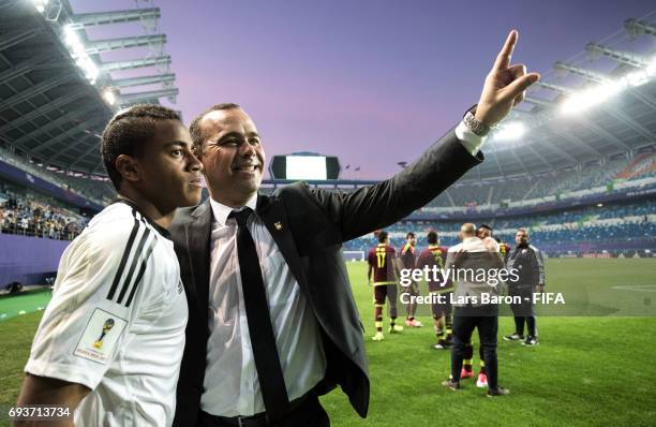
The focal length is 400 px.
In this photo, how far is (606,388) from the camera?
5.67 meters

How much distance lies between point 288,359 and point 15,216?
73.7 feet

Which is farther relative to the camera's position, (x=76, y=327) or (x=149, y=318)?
(x=149, y=318)

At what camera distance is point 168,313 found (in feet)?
4.71

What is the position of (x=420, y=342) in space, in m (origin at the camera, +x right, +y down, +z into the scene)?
(2.02, 2.81, 8.80)

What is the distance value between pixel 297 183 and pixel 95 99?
29822 millimetres

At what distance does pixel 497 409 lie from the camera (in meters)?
5.00

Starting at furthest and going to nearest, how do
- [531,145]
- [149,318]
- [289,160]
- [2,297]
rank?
[531,145] → [2,297] → [289,160] → [149,318]

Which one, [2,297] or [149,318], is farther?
[2,297]

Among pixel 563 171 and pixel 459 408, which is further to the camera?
pixel 563 171

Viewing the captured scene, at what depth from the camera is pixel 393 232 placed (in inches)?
2504

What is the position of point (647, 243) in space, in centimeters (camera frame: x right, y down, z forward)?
(2714, 250, 3428)

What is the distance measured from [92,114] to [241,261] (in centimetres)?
3301

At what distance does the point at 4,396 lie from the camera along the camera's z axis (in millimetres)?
5207

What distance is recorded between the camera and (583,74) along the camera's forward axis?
33500 millimetres

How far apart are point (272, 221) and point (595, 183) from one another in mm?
55969

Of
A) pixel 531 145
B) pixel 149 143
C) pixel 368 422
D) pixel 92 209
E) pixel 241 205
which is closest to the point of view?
pixel 149 143

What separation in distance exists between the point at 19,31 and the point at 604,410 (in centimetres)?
2403

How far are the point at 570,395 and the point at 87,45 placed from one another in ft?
82.1

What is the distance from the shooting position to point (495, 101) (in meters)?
1.61

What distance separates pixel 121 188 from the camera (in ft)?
5.08

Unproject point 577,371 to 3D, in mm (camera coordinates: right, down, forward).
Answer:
(4053, 2572, 6574)

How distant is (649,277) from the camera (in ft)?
62.4
